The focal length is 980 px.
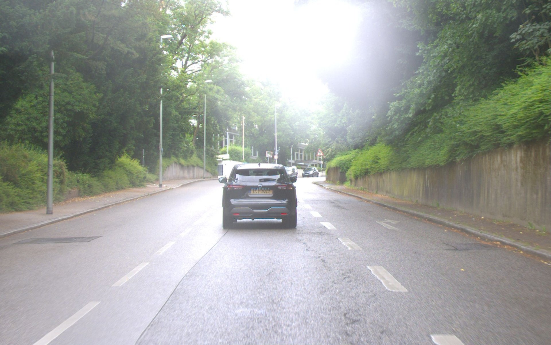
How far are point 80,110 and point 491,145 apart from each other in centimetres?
2122

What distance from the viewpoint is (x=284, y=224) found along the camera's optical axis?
23.0 metres

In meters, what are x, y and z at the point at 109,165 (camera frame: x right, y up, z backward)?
(-8.51, 0.20, -50.81)

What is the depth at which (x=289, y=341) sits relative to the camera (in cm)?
879

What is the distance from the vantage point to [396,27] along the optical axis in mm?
36734

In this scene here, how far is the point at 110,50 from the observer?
146 feet

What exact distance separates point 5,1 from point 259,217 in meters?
11.0

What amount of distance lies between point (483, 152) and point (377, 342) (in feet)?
67.7

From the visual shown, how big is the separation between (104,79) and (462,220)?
27113mm

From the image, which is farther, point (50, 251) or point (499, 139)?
point (499, 139)

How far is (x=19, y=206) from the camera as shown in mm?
33043

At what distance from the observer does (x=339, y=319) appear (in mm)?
10046

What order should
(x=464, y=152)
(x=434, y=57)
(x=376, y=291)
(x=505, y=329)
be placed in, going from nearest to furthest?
(x=505, y=329), (x=376, y=291), (x=464, y=152), (x=434, y=57)

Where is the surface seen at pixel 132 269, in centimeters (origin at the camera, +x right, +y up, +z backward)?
(-221, -155, -1532)

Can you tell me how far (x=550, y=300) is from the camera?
1170 centimetres

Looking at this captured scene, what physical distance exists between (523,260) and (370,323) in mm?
7811

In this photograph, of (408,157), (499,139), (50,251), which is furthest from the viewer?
(408,157)

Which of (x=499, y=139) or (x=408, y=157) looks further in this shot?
(x=408, y=157)

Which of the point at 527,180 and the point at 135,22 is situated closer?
the point at 527,180

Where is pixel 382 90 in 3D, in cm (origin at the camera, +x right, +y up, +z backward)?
(458, 324, -4113)

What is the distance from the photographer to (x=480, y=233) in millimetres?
22293

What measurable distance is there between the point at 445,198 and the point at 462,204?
2.97m

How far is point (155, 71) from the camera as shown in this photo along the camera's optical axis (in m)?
51.3
